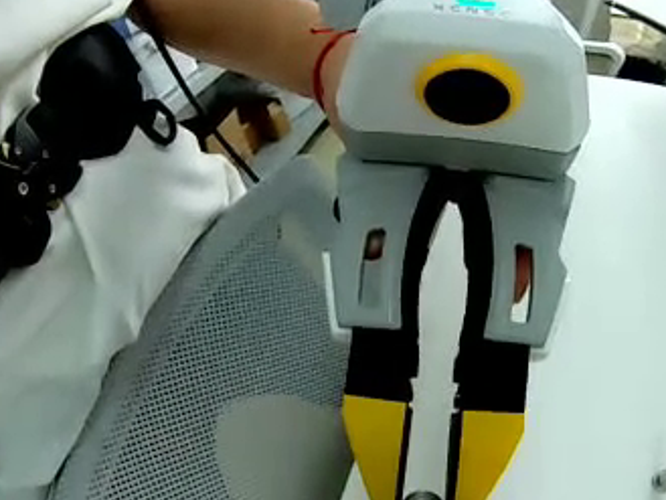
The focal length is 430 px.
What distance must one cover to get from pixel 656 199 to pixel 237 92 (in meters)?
1.662

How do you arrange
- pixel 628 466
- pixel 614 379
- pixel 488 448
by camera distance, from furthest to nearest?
pixel 614 379
pixel 628 466
pixel 488 448

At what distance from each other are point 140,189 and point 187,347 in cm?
10.7

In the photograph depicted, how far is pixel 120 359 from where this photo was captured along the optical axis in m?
0.239

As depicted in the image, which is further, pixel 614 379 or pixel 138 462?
pixel 614 379

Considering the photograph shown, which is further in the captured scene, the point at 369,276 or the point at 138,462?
the point at 138,462

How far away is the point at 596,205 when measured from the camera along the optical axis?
1.236 feet

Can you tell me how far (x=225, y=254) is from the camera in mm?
298

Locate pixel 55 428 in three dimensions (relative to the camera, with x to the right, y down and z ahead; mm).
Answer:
(-159, 88, 187)

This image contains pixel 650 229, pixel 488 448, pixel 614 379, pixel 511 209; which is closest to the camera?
pixel 488 448

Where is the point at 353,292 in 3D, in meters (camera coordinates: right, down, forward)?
(0.006, 0.013, 0.136)

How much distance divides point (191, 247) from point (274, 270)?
0.065 metres

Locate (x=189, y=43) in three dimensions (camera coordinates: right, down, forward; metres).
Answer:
(-0.101, -0.139, 0.254)

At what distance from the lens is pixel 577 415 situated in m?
0.249

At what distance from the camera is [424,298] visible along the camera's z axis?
0.363m

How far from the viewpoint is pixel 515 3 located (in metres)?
0.086

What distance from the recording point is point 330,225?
13.64 inches

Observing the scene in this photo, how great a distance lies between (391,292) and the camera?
0.133m

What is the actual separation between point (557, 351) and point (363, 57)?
0.278 metres

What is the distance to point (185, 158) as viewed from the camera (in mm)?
274

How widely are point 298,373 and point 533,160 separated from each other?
245 mm

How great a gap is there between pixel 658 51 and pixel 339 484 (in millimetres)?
2892

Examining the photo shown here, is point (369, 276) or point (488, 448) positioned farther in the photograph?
point (369, 276)
